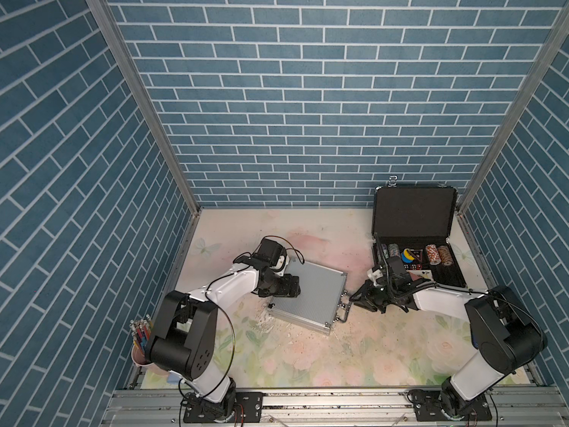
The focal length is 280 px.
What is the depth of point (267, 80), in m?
0.857
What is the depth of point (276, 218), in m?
1.194
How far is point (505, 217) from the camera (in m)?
0.990
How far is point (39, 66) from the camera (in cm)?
56.4
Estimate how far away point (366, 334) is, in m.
0.885
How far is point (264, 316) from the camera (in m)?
0.919
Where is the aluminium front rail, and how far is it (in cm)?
(125, 410), 76.1 cm
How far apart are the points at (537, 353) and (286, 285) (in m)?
0.583
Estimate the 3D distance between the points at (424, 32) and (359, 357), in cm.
93.9
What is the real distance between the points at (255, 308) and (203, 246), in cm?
35.4
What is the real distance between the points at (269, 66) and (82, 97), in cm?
47.7
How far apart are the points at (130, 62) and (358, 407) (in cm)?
116.3
